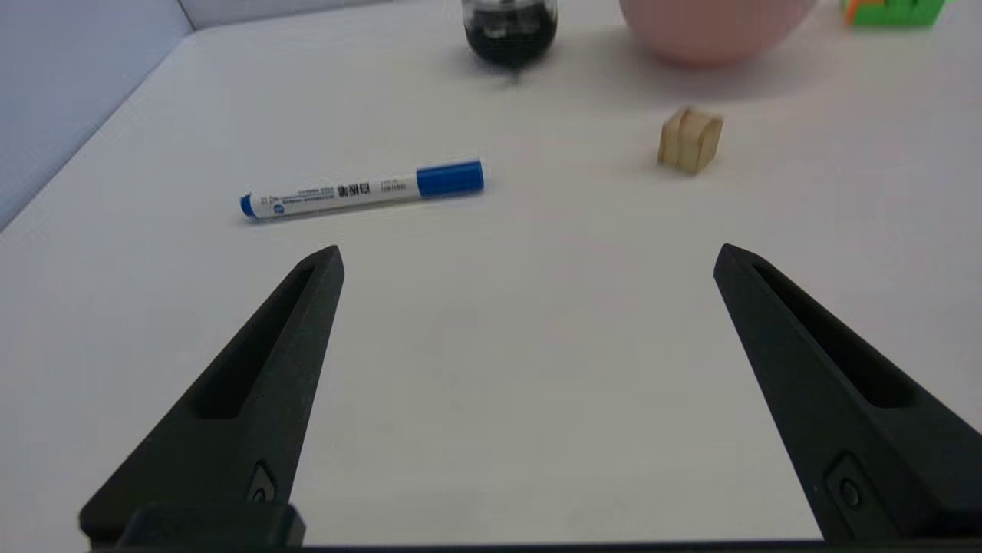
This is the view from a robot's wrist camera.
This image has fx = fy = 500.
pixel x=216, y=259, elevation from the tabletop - 0.0 cm
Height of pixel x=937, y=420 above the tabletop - 10.3 cm
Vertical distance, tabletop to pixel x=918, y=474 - 10.7 cm
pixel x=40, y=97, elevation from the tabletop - 4.0 cm
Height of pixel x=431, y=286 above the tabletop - 0.0 cm
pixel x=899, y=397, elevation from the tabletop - 10.1 cm
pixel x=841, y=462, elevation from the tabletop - 9.4 cm
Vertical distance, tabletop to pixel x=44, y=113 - 3.1 cm
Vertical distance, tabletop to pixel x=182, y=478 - 11.6 cm
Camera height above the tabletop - 17.5 cm
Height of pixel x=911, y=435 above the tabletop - 10.5 cm
